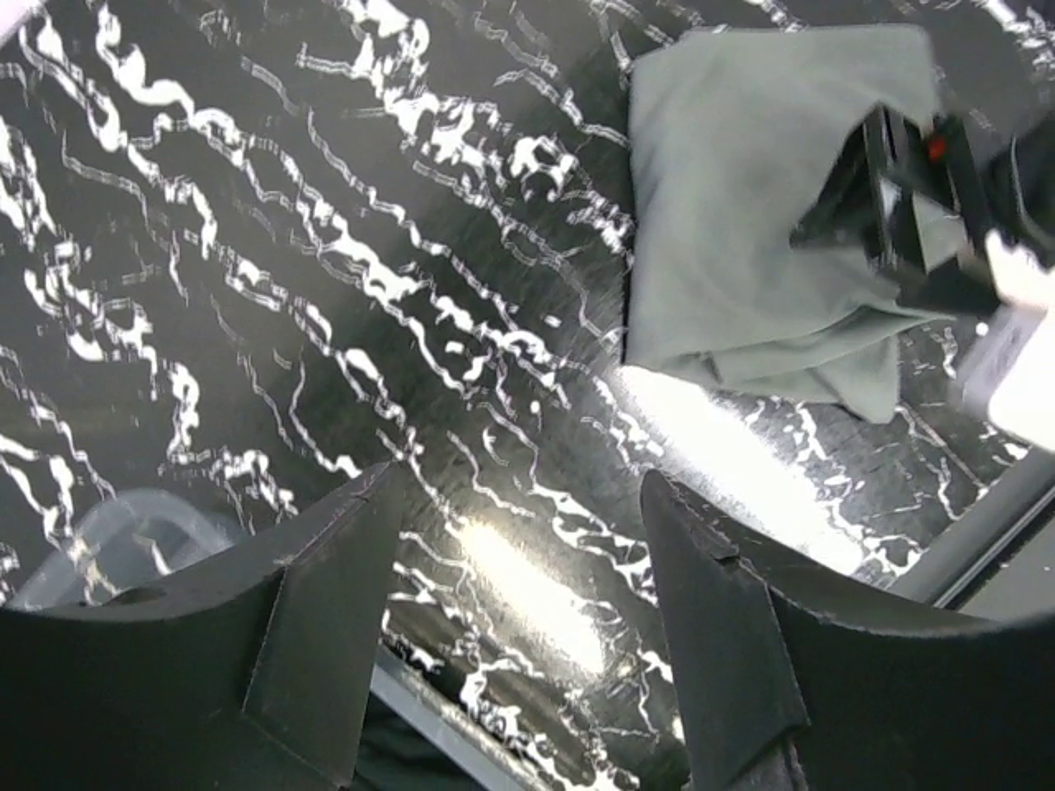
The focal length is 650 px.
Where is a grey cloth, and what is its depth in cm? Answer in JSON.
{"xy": [745, 114], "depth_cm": 43.6}
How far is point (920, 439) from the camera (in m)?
0.43
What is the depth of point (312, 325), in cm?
44.2
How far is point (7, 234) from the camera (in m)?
0.45
